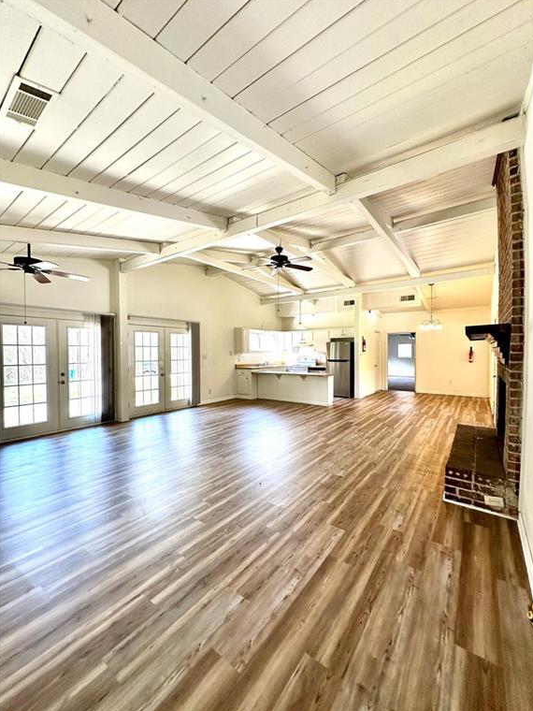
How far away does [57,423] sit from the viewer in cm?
535

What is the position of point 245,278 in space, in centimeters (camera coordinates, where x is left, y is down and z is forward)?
(60, -223, 858)

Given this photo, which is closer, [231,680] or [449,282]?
[231,680]

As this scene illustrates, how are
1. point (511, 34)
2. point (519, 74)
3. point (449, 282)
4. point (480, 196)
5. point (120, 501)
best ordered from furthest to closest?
point (449, 282)
point (480, 196)
point (120, 501)
point (519, 74)
point (511, 34)

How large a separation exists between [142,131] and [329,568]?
3.37 metres

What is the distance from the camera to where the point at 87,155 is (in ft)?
8.20

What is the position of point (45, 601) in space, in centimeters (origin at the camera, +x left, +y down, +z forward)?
(130, 144, 175)

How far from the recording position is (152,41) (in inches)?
62.5

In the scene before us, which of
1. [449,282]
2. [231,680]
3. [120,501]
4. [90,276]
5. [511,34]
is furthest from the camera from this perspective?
[449,282]

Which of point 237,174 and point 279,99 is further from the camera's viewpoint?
point 237,174

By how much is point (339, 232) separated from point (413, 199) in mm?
1398

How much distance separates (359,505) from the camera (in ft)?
9.03

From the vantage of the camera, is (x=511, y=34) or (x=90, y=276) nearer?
(x=511, y=34)

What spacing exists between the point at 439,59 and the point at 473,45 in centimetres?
17

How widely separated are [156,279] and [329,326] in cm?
563

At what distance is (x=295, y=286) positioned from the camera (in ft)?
28.7

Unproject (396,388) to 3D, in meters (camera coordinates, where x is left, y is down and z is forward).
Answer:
(-4.84, 1.22, 11.05)

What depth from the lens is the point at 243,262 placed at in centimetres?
653

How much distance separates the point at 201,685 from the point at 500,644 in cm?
142

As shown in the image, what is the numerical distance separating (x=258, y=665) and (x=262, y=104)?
3.21 m

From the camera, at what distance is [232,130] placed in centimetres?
204

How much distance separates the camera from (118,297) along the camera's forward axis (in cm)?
595

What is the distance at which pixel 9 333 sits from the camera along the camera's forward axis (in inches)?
189
